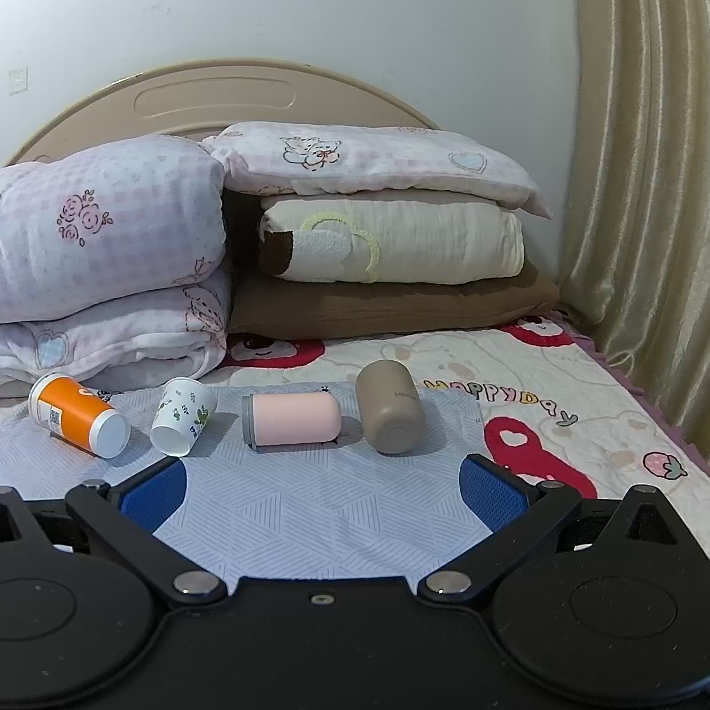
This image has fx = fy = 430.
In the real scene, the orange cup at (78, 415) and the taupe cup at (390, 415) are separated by fourteen inches, point to point.
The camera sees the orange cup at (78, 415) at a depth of seventeen inches.
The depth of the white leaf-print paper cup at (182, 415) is eighteen inches.
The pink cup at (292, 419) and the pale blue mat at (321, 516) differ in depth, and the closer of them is the pale blue mat.
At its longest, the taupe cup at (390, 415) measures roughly five inches.
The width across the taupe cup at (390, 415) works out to three inches.
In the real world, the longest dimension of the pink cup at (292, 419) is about five inches.
